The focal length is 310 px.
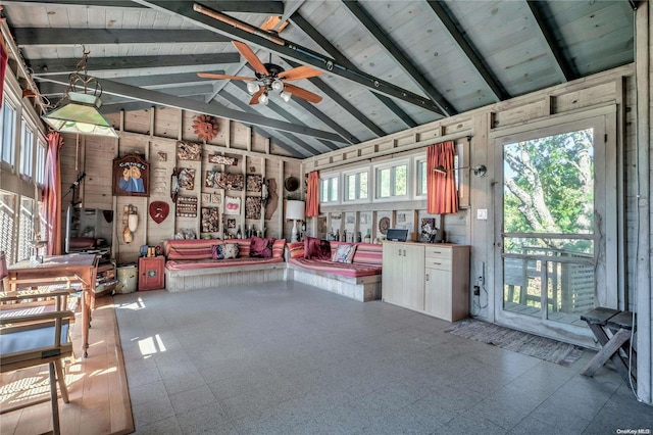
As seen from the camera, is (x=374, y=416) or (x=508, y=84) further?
(x=508, y=84)

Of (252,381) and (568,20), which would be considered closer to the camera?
(252,381)

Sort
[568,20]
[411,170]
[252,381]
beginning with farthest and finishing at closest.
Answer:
[411,170] > [568,20] > [252,381]

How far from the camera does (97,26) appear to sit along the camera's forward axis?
3.26 m

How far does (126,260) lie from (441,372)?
5878 millimetres

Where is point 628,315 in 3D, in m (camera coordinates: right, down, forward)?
(2.63, 0.85, 2.72)

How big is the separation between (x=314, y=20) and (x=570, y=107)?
10.3 feet

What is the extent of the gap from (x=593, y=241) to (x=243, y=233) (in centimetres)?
613

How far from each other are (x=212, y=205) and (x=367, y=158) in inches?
139

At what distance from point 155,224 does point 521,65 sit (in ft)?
21.6

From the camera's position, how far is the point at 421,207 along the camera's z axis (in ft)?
17.2

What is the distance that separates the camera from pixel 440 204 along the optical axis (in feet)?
15.6

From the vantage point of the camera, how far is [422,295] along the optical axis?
174 inches

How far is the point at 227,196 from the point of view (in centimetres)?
708

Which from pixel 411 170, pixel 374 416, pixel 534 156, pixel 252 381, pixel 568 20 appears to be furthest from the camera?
pixel 411 170

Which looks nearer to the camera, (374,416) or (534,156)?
(374,416)

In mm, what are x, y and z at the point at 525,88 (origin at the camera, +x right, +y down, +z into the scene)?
(2454, -1588, 3842)

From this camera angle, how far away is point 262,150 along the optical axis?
7.66 metres

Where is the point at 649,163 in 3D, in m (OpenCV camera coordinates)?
(2.33, -0.39, 2.25)

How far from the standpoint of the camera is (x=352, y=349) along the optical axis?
3.08 metres

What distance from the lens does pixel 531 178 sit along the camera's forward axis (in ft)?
12.4

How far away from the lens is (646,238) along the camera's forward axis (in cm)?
226

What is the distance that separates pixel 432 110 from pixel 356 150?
2198mm
